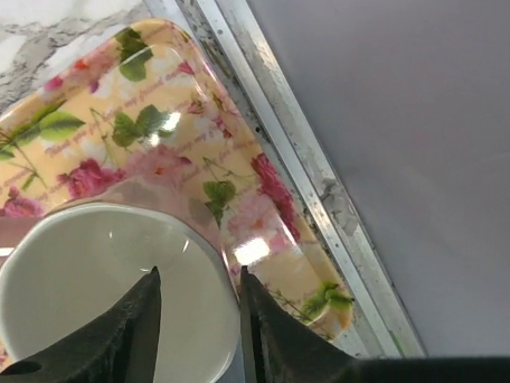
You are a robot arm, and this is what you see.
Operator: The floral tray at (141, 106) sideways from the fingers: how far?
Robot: left: 3 centimetres
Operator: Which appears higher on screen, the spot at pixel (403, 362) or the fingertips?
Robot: the fingertips
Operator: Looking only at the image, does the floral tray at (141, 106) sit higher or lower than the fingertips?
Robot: higher
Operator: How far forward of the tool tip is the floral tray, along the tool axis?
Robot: 12 centimetres
